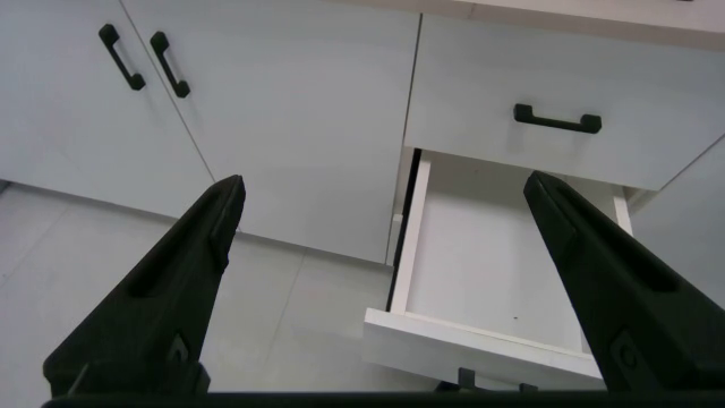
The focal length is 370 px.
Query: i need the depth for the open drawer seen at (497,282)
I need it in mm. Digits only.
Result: 646
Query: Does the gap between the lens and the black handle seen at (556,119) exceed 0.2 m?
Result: yes
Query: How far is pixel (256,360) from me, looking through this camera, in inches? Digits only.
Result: 35.1
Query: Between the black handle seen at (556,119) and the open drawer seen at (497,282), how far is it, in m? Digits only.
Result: 0.294
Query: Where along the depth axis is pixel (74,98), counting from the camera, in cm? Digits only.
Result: 68.4
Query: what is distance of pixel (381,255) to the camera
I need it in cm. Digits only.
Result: 89.3
